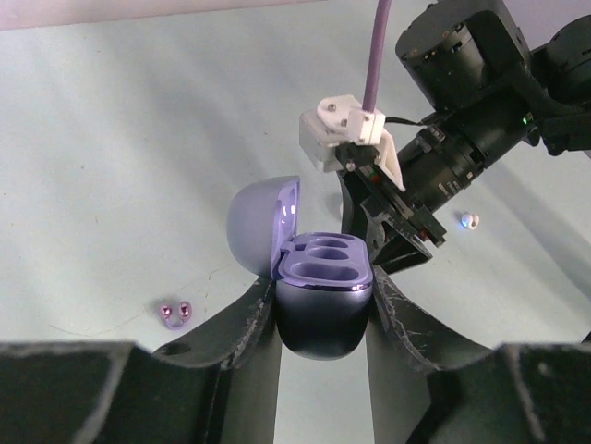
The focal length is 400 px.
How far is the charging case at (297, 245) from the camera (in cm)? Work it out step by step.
Physical size ≈ 5.6 cm
Edges: (260, 181), (355, 347)
Size in pixels = √((355 − 260)² + (347 − 181)²) = 191 px
Depth = focal length × physical size / size in pixels = 400 × 5.6 / 191 = 11.7 cm
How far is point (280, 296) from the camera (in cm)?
11.1
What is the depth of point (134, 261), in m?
0.391
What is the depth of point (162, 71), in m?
0.524
